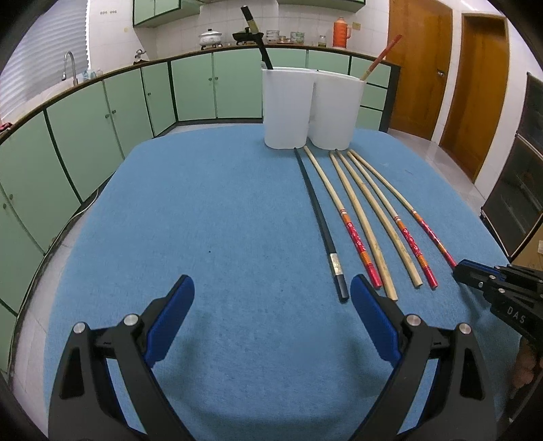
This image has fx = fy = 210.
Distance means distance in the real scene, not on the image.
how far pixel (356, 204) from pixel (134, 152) Approximately 39.1 centimetres
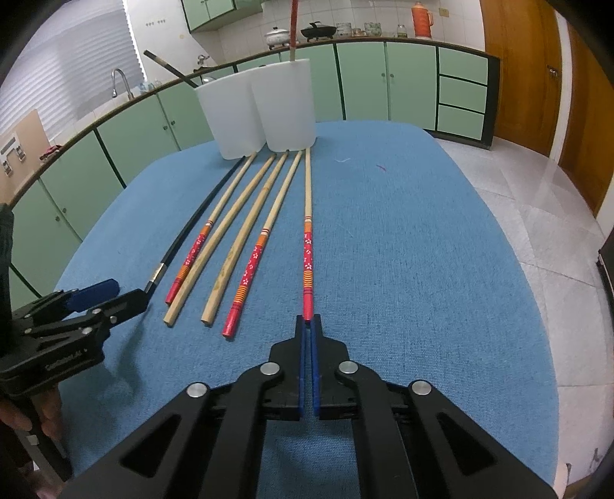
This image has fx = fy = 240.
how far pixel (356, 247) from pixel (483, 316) Approximately 9.7 centimetres
